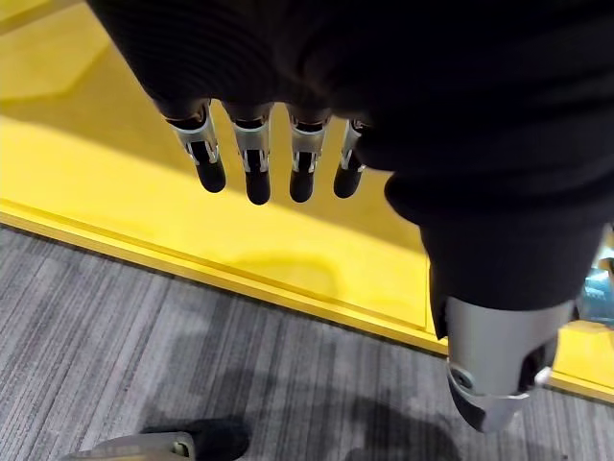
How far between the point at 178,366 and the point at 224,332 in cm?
9.2

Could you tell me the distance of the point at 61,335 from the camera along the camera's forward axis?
19.14 inches

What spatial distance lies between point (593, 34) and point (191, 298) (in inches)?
23.86

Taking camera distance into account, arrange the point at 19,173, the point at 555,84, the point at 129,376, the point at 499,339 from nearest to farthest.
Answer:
1. the point at 555,84
2. the point at 499,339
3. the point at 19,173
4. the point at 129,376

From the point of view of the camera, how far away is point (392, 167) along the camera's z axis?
0.065m

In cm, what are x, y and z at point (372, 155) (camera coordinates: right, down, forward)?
(1.3, -1.9, 6.4)

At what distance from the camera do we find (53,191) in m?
0.382

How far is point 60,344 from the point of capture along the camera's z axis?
0.481 m

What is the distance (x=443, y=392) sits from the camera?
0.614 meters

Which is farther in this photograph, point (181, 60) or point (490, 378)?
point (490, 378)

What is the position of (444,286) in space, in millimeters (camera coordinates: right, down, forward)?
(45, 16, 101)

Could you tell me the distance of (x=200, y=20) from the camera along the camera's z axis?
51 millimetres

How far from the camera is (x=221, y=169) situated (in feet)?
0.535

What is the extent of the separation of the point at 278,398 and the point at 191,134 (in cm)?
53.7

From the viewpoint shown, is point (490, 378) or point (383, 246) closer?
point (490, 378)

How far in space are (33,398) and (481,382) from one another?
2.038ft

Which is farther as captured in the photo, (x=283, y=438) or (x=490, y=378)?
(x=283, y=438)

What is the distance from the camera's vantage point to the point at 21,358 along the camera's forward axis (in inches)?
18.07

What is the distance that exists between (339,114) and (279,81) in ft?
0.052

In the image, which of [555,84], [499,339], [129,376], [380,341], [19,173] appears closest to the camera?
[555,84]

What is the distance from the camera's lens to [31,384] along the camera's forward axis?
0.450m

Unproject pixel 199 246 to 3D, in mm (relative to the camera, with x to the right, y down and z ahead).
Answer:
(-161, 9, 405)

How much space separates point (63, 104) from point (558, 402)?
1132mm
